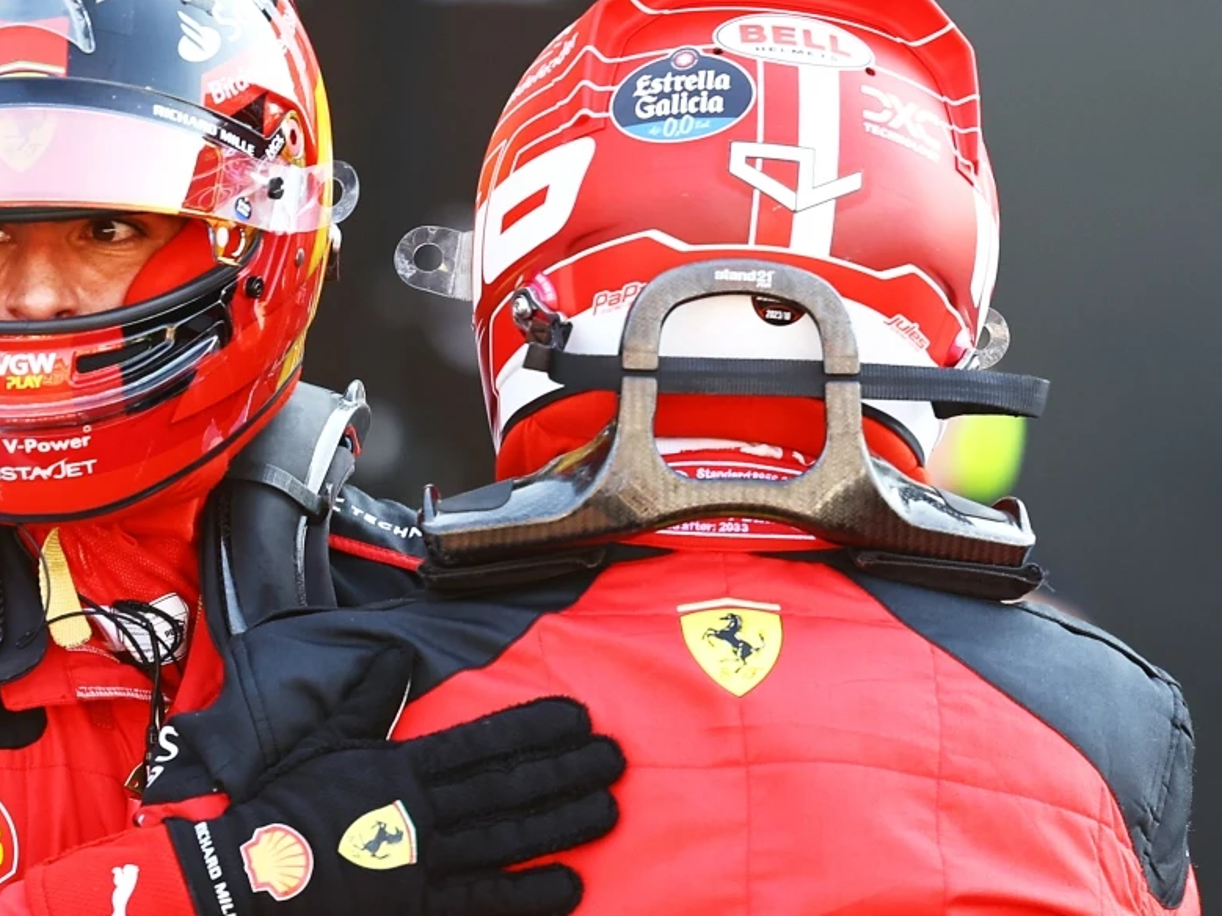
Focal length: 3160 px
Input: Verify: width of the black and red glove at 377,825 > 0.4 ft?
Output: no
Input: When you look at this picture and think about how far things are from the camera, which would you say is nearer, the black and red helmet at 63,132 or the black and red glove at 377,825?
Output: The black and red glove is in front.
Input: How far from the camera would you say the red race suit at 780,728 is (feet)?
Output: 4.1 ft or so.
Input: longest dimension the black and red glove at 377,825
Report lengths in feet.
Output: 0.8 ft.
